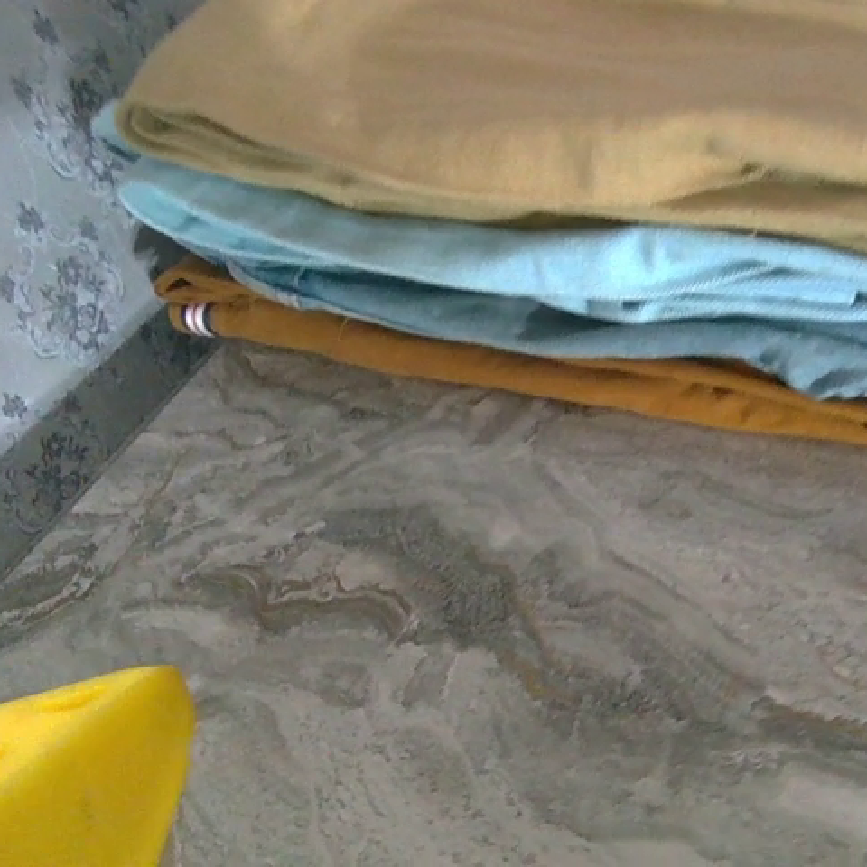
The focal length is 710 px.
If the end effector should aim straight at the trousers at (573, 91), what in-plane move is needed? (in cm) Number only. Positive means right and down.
(1.3, -7.4)
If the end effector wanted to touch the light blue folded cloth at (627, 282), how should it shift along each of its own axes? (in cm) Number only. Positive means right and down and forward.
(3.2, -1.1, 18.4)
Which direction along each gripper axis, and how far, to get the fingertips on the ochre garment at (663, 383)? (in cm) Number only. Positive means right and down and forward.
(5.2, 3.5, 20.4)
